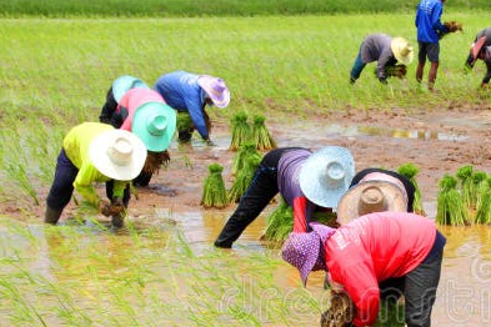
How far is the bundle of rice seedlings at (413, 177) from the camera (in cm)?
1673.4
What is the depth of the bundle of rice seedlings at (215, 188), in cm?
1942.2
